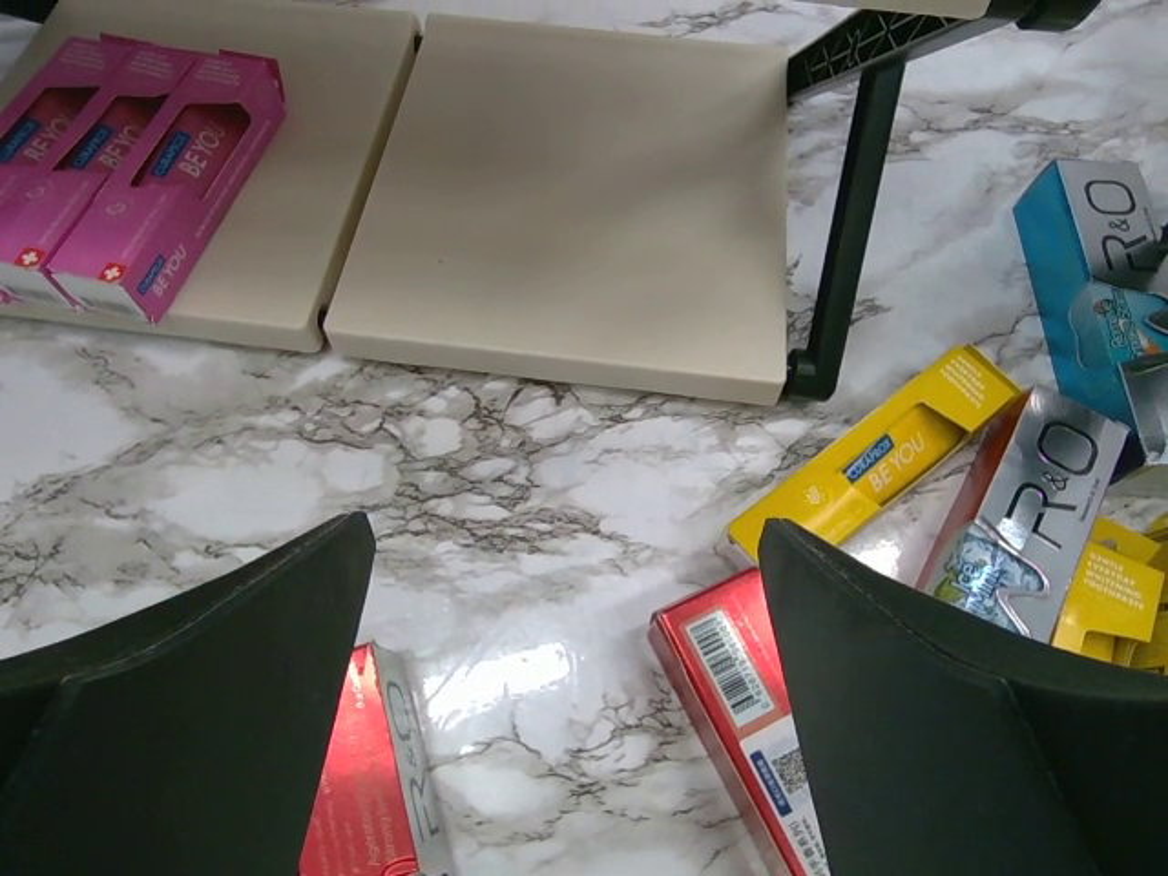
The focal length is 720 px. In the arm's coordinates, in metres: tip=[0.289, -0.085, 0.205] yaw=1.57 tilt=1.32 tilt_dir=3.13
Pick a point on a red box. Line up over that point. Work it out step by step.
Red box: pixel (712, 639)
Spot straight below the gripper: (562, 669)
Gap right in the image ≈ 0.060 m
Gap up in the image ≈ 0.006 m
Image right, in the arm's axes = (cos(yaw), sin(yaw)) = (cos(1.57), sin(1.57)) = (0.001, 1.000)
Image up, in the arm's axes = (-sin(yaw), cos(yaw)) = (-1.000, 0.001)
Move = gap right × image right + gap up × image up = 0.060 × (0.001, 1.000) + 0.006 × (-1.000, 0.001) = (-0.006, 0.060) m
Target = tip + move = (0.289, -0.085) + (-0.006, 0.060) = (0.283, -0.025) m
Length of the move = √((-0.006)² + 0.060²) = 0.060 m
Lined up before the move (within 0.02 m)? 0.060 ≥ 0.02, so no
